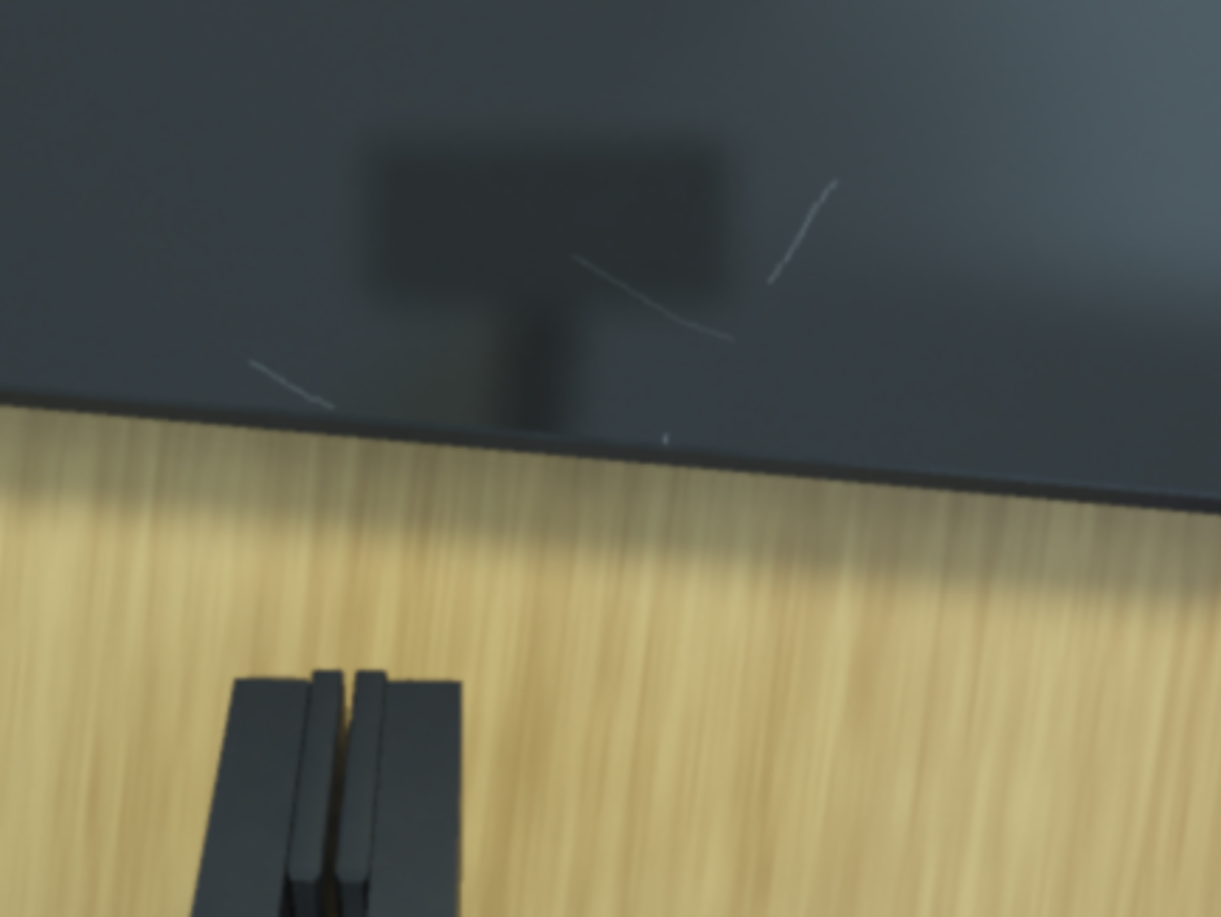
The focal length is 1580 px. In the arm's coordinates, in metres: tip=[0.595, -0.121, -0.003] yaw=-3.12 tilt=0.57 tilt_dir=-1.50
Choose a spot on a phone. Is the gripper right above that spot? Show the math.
Phone: pixel (516, 37)
Going straight down, the gripper lands at: (379, 679)
Offset right in the picture ≈ 0.011 m
Offset up in the picture ≈ 0.053 m
Picture right, in the arm's axes = (cos(yaw), sin(yaw)) = (cos(-3.12), sin(-3.12)) = (-1.000, -0.022)
Picture up, in the arm's axes = (-sin(yaw), cos(yaw)) = (0.022, -1.000)
Move = offset right × picture right + offset up × picture up = 0.011 × (-1.000, -0.022) + 0.053 × (0.022, -1.000) = (-0.010, -0.053) m
Goal = tip + move = (0.595, -0.121) + (-0.010, -0.053) = (0.585, -0.174) m
Distance to move = √((-0.010)² + (-0.053)²) = 0.054 m
Lined up (within 0.02 m)? 0.054 ≥ 0.02, so no
